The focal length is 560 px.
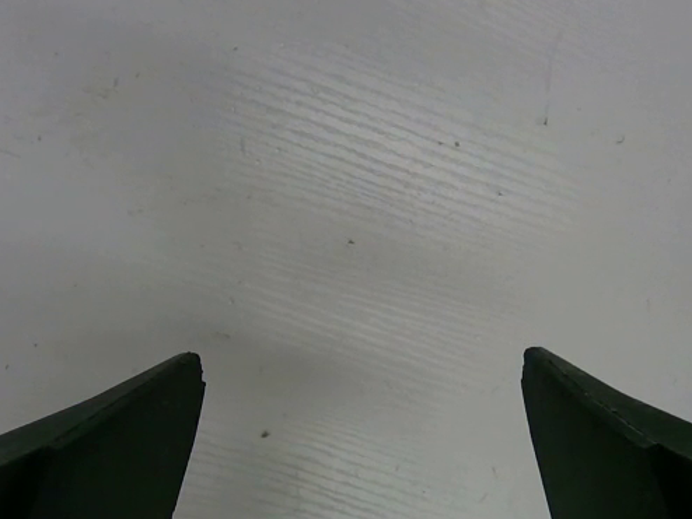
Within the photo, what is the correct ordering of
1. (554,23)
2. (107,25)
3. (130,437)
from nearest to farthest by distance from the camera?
(130,437)
(107,25)
(554,23)

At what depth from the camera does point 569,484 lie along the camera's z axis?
0.347 feet

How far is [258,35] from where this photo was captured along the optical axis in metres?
0.220

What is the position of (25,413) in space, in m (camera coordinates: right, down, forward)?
(-0.123, 0.059, 0.216)

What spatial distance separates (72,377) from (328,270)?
10.7cm

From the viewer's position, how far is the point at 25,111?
211 mm

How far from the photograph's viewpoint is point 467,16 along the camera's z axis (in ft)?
0.756

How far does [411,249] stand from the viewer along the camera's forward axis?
23.2cm

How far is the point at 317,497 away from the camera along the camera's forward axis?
0.760 feet

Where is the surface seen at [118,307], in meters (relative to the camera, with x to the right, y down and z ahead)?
(-0.088, 0.019, 0.218)

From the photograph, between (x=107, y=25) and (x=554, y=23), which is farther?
(x=554, y=23)

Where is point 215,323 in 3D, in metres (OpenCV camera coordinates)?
(-0.052, 0.026, 0.223)

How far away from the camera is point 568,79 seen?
23.7 centimetres

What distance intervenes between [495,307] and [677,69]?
136mm

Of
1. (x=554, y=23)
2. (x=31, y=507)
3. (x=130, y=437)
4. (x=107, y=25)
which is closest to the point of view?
(x=31, y=507)

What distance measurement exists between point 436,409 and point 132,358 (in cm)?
12.7

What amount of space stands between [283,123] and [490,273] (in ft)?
0.349

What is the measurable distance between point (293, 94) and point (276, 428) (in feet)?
0.444

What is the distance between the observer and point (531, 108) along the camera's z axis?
0.236 meters

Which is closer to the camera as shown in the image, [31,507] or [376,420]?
[31,507]

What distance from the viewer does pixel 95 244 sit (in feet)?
0.709

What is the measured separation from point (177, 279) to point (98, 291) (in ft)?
0.096

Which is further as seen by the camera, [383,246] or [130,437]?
[383,246]
